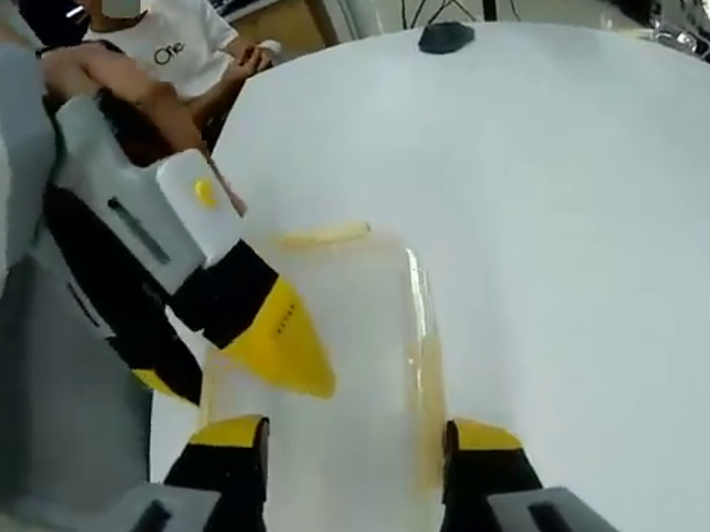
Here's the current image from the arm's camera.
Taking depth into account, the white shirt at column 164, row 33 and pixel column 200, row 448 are 900 mm apart.
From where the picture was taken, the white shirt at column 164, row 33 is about 512 mm away.
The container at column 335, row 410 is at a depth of 188 mm.
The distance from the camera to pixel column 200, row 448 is 72 mm.
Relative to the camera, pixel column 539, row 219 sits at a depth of 207 mm.
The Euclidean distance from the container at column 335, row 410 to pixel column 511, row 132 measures 285 mm.
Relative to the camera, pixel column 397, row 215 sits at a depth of 244 mm.
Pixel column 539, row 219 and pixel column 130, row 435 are 423 mm apart.
